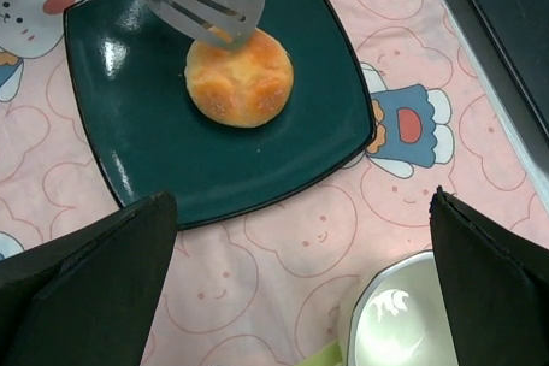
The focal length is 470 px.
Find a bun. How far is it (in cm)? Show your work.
Pixel: (241, 88)
Edges: (188, 91), (292, 70)
Size in pixels = √((292 − 188)² + (91 − 70)²) = 106 px
Real size ≈ 6.7 cm
Depth = focal length × real size ÷ size in pixels = 470 × 6.7 ÷ 106 = 29.7 cm
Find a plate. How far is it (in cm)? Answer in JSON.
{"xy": [152, 142], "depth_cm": 31.3}
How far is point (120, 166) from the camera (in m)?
0.307
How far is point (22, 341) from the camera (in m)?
0.074
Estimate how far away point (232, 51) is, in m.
0.294
